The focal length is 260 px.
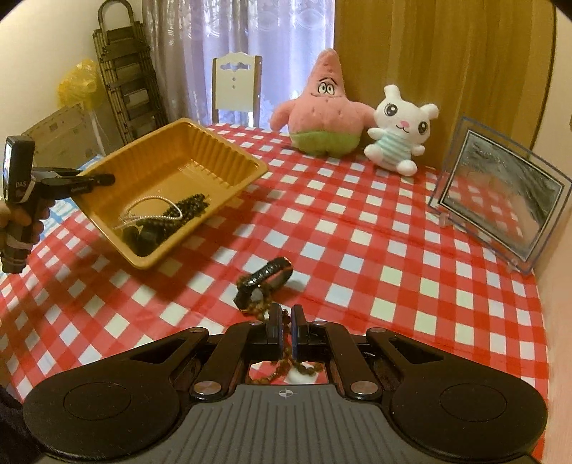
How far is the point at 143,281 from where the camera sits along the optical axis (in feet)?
1.012

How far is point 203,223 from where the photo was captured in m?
0.392

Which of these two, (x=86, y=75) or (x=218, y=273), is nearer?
(x=218, y=273)

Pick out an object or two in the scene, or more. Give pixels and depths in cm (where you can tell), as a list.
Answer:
- red-checked table (358, 250): 34.7 cm
- brown bead bracelet (286, 361)
- black bangle (266, 277)

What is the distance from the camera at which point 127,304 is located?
281 mm

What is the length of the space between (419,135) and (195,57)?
1697mm

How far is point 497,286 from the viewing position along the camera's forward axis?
11.37 inches

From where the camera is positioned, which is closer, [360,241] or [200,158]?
[360,241]

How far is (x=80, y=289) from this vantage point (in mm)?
290

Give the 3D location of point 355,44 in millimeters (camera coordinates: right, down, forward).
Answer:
(151, -435, 437)

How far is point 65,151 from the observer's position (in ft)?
3.571

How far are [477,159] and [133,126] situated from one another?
7.387 ft

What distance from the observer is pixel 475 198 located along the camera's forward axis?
337 mm

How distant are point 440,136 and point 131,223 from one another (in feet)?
2.012

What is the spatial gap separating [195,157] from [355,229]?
0.318m

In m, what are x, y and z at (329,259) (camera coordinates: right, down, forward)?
(0.055, 0.015, 0.336)

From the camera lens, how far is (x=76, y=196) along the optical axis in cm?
27.3

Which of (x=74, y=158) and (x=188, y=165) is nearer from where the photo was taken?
(x=188, y=165)
